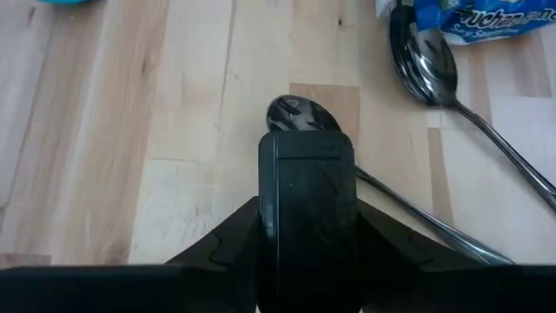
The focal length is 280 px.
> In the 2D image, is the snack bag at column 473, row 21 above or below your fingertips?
Above.
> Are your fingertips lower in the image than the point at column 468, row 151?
Yes.
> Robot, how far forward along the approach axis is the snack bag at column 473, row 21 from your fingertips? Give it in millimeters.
About 87 mm.
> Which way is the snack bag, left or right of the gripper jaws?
Right.
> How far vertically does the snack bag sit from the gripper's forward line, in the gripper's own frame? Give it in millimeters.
76 mm up.
